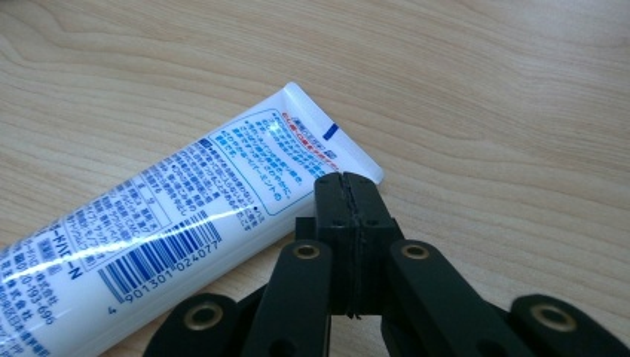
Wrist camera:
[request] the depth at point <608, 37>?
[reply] 6.9 in, roughly.
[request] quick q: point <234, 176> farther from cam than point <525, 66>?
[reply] No
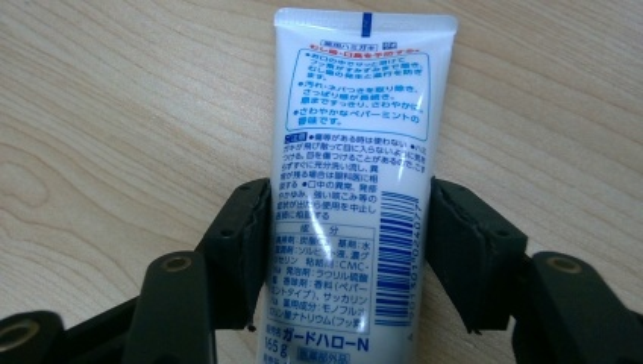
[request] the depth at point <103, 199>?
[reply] 4.6 in, roughly.
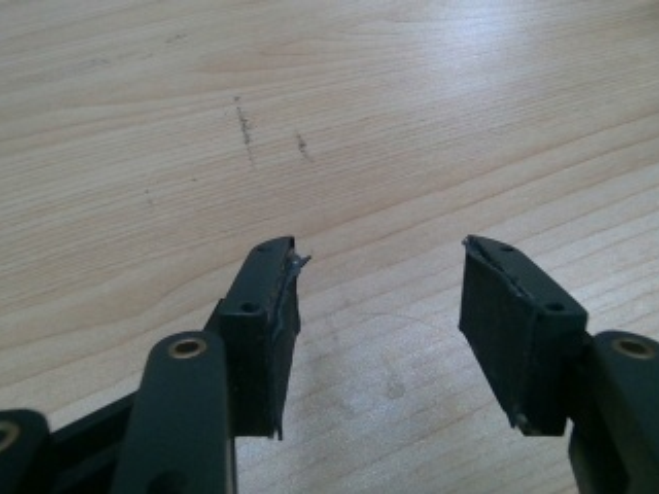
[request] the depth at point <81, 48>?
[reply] 8.8 in, roughly.
